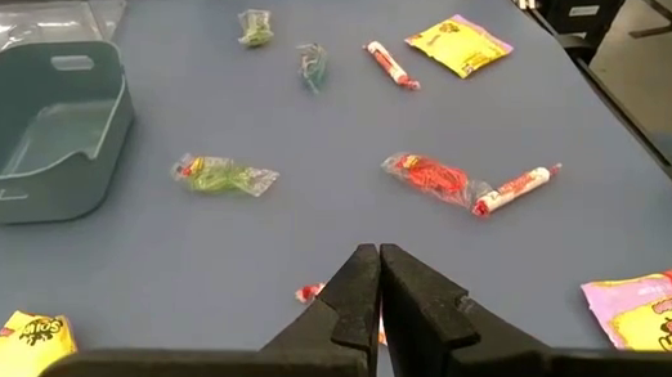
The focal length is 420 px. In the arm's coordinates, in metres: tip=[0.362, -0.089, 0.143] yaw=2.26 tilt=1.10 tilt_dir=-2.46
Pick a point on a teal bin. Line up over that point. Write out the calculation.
Teal bin: at (19, 130)
Going straight down, the gripper lands: below the picture
Gap right in the picture ≈ -0.275 m
Gap up in the picture ≈ 0.216 m
Picture right, in the arm's axes = (cos(yaw), sin(yaw)) = (cos(2.26), sin(2.26)) = (-0.636, 0.772)
Picture up, in the arm's axes = (-sin(yaw), cos(yaw)) = (-0.772, -0.636)
Move = gap right × picture right + gap up × picture up = -0.275 × (-0.636, 0.772) + 0.216 × (-0.772, -0.636) = (0.008, -0.350) m
Goal = tip + move = (0.362, -0.089) + (0.008, -0.350) = (0.370, -0.439) m
Distance to move = √(0.008² + (-0.350)²) = 0.350 m
Lined up already (within 0.02 m)? 0.350 ≥ 0.02, so no
